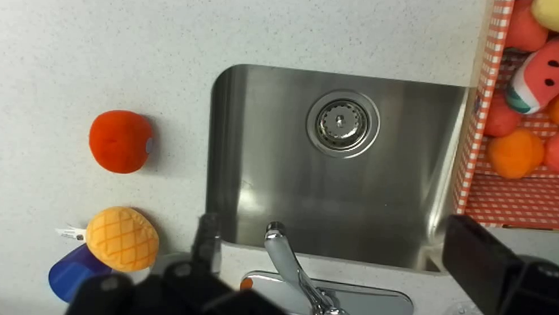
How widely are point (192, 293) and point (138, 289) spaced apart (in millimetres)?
18

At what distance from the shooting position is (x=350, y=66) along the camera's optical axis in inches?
20.29

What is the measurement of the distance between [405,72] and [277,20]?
0.165 meters

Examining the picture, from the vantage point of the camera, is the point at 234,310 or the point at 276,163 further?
the point at 276,163

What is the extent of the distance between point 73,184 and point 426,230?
0.524m

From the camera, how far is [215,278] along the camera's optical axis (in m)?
0.111

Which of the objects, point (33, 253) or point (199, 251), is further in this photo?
point (33, 253)

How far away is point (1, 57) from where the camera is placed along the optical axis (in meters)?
0.531

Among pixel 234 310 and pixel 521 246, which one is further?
pixel 521 246

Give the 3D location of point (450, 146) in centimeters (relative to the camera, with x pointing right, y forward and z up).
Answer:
(22.5, 56.9, 1.4)

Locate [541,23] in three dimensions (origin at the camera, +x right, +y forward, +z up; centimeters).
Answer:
(24.2, 41.1, 12.4)

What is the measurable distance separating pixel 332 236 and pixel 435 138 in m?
0.200

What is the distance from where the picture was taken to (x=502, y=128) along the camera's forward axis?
0.471 metres

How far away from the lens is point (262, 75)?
0.548 metres

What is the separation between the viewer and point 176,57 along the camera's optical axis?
20.51 inches

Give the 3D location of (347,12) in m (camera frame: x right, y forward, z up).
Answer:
(0.077, 0.492, 0.166)

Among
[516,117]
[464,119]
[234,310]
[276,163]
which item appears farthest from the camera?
[276,163]

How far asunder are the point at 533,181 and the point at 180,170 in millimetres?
447

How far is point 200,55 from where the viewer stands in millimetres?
519

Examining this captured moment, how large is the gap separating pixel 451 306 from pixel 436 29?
40.0 centimetres

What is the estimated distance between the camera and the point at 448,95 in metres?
0.543

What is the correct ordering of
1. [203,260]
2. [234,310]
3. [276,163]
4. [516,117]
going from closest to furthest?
[234,310], [203,260], [516,117], [276,163]

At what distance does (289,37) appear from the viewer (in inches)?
19.92
